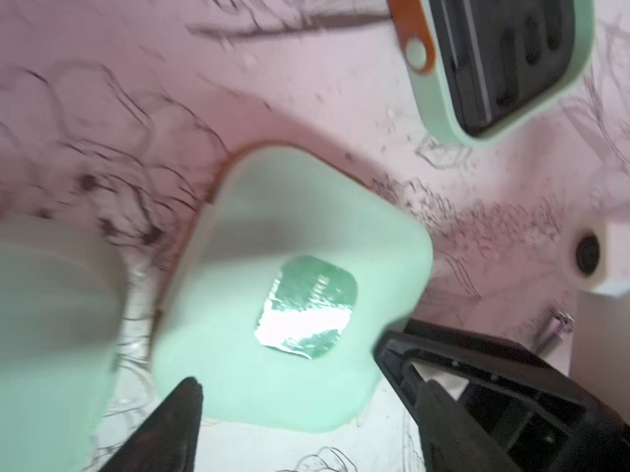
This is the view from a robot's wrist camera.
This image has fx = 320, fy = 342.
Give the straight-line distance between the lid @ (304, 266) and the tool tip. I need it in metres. 0.04
